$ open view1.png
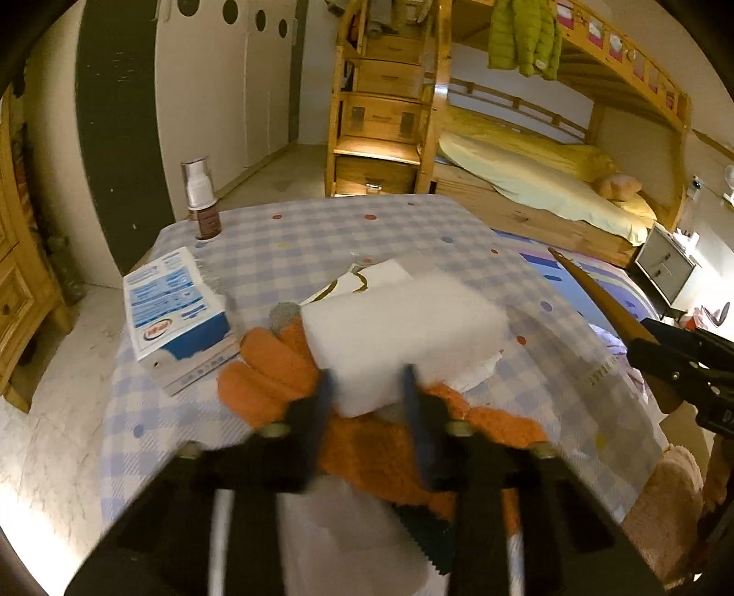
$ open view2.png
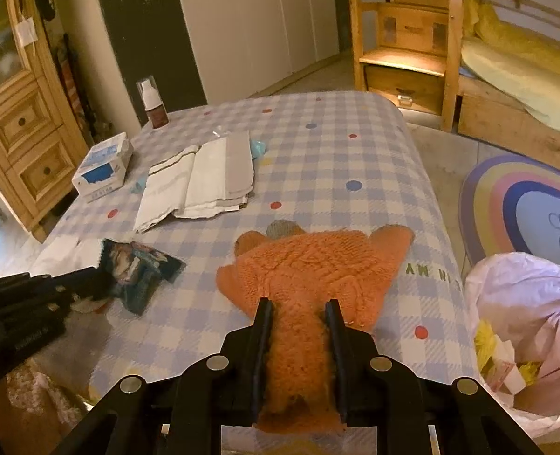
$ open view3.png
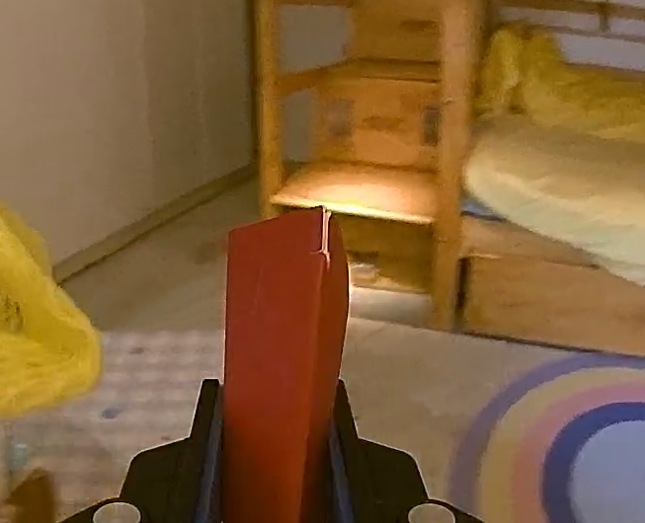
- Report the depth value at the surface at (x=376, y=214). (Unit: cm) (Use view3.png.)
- 140.4 cm
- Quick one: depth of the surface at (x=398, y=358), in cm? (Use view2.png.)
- 13.6 cm
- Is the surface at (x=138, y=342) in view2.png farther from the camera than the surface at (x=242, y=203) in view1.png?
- no
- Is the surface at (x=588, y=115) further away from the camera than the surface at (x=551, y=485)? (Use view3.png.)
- yes
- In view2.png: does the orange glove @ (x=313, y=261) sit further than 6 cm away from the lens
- yes
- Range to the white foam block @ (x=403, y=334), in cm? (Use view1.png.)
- 12.7 cm
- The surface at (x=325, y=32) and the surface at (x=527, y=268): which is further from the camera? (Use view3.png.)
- the surface at (x=325, y=32)
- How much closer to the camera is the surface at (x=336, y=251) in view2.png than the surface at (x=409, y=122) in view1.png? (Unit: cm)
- 113.0 cm
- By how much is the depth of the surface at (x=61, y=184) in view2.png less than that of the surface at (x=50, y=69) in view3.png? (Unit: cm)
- 51.8 cm
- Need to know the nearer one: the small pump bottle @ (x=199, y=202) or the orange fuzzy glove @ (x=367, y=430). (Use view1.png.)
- the orange fuzzy glove
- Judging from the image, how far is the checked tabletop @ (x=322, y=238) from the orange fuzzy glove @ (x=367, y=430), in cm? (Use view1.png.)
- 21.4 cm
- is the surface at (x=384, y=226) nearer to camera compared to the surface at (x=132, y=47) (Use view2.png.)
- yes
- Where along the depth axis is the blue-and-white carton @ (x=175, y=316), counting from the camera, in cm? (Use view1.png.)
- 14.3 cm
